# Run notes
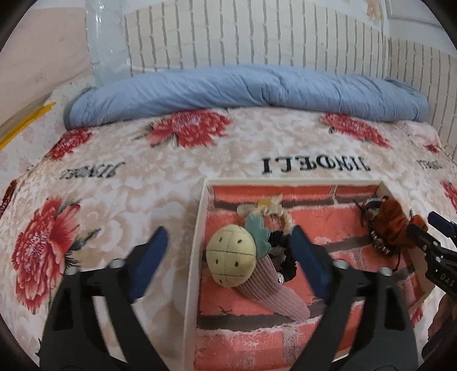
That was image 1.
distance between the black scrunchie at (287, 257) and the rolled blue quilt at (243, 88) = 56.2 cm
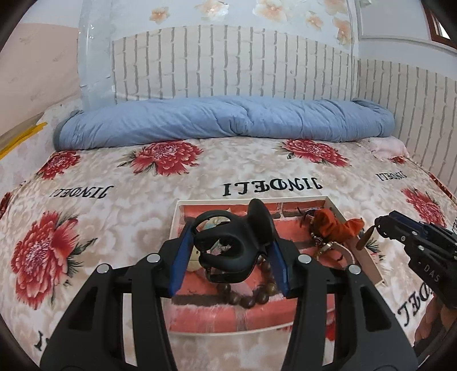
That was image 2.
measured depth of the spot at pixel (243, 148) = 63.3 cm
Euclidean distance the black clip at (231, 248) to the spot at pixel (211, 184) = 34.9 cm
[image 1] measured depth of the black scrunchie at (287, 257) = 16.3 cm
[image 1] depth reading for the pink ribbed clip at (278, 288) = 13.7 cm
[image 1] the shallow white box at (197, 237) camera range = 18.2 cm
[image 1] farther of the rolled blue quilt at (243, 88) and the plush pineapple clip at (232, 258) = the rolled blue quilt
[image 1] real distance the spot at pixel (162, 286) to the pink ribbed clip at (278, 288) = 12.4 cm
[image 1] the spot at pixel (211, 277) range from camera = 16.9 cm
